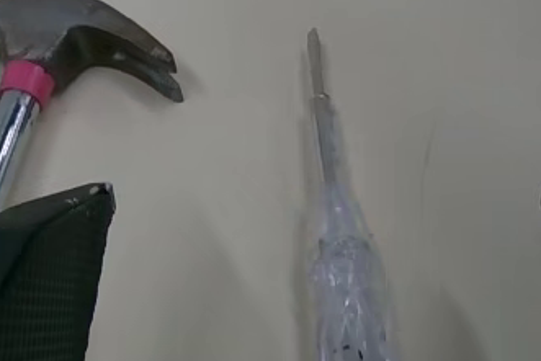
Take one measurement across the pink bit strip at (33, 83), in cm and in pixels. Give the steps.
True size ≈ 1.2 cm
Endpoints: (3, 73), (52, 90)
Size in pixels = √((52 - 3)² + (90 - 73)²) = 52 px
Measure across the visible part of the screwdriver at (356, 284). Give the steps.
True size ≈ 1.4 cm
Endpoints: (313, 290), (383, 282)
Size in pixels = √((383 - 313)² + (290 - 282)²) = 70 px
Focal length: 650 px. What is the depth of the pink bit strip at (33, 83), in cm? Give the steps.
Distance from the camera = focal length · true size / size in pixels = 650 · 1.2 / 52 = 15.0 cm
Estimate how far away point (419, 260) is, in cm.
12.9
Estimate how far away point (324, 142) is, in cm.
14.7
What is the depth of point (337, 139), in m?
0.147
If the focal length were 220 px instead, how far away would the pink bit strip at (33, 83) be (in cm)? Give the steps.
Distance from the camera = focal length · true size / size in pixels = 220 · 1.2 / 52 = 5.1 cm
